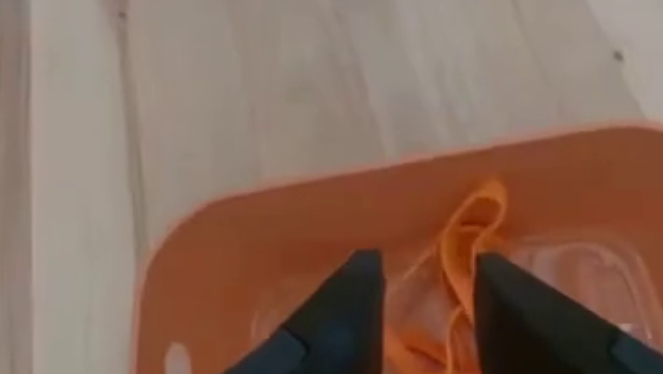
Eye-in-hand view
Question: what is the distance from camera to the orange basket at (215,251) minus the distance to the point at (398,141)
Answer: -4.8 cm.

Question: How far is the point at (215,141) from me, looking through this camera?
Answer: 24.2 cm.

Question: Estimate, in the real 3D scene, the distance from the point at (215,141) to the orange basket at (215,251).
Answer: 7.6 cm.

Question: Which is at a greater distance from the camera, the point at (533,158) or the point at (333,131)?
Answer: The point at (333,131).

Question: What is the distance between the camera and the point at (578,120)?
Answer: 21.2 cm.

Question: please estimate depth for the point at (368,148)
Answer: 22.5 cm.

